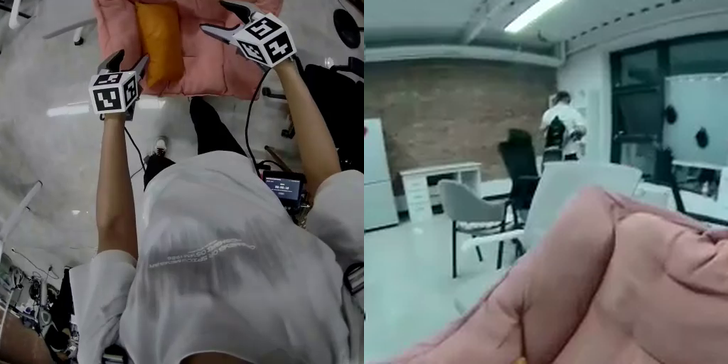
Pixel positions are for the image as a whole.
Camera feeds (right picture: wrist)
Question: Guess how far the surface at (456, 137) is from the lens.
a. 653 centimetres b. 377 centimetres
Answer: b

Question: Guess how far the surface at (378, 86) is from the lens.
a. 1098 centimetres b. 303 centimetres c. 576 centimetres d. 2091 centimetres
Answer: b

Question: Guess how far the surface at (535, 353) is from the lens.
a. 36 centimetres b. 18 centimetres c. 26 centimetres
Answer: a

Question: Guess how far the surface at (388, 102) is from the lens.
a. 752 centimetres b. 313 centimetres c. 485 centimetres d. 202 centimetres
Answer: b

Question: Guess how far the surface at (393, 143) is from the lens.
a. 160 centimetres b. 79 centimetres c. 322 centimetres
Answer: c

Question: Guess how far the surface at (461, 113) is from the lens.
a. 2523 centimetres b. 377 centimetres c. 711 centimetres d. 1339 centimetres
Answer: b

